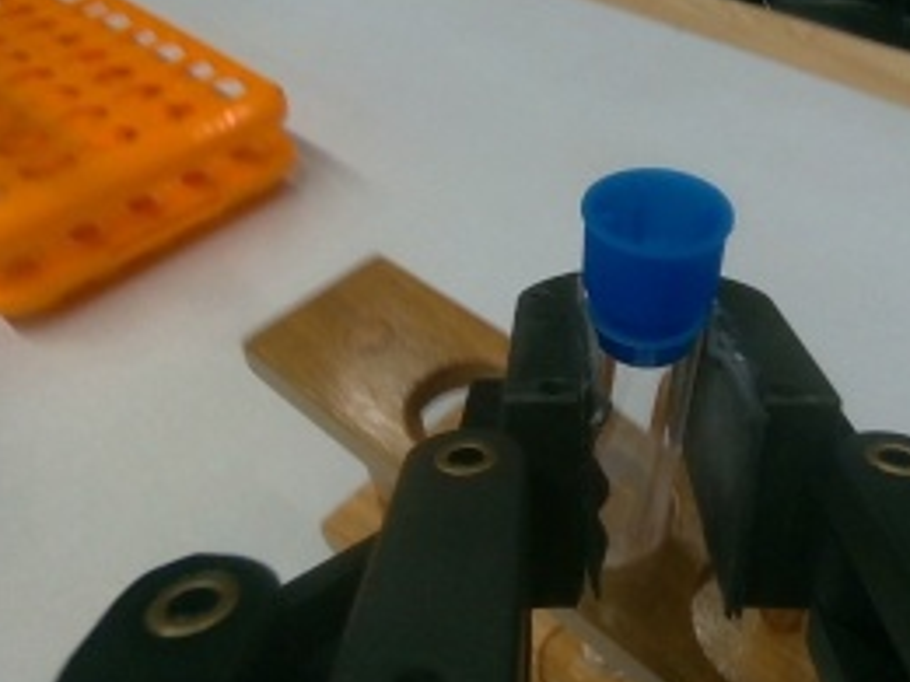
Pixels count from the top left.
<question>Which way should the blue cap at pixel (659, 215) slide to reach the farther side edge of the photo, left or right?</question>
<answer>Left.</answer>
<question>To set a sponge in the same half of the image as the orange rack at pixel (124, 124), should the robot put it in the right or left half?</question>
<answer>Left.</answer>
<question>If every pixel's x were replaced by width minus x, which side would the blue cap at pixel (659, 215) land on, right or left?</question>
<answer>Left.</answer>
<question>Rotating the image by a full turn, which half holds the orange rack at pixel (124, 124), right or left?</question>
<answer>Left.</answer>
